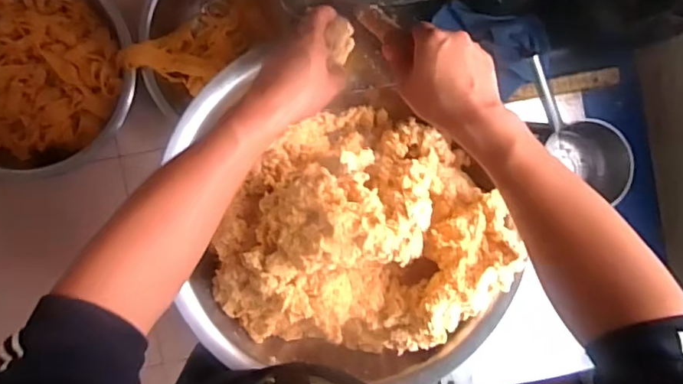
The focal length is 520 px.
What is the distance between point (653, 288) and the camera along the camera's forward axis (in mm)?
385

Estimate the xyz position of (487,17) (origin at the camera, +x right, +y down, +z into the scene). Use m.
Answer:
(0.248, -0.297, 0.919)

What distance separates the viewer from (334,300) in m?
0.647

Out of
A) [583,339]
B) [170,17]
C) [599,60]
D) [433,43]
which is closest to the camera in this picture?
[583,339]

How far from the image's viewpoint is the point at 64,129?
1.299 metres

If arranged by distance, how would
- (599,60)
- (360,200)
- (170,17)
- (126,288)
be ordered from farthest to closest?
(170,17) > (599,60) > (360,200) > (126,288)

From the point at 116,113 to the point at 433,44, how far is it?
100.3 centimetres

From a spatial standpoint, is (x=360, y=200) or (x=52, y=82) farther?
(x=52, y=82)

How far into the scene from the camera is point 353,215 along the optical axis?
0.587m

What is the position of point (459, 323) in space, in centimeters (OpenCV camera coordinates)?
(15.0, 16.9, 67.8)

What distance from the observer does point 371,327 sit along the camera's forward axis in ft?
2.192

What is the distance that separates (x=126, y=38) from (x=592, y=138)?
106.6 centimetres

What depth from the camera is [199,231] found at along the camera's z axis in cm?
42.1

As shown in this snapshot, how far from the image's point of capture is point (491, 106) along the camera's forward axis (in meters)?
0.455

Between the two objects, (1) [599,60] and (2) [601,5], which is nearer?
(2) [601,5]

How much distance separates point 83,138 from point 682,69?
52.11 inches

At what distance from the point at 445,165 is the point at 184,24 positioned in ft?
3.082

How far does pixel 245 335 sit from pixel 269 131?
0.326m

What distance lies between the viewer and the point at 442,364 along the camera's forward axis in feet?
2.209

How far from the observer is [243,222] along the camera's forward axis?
648mm

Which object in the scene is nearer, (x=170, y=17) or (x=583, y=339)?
(x=583, y=339)

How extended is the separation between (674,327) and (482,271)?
10.49 inches

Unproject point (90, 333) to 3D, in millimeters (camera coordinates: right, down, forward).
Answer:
(-176, 99, 357)
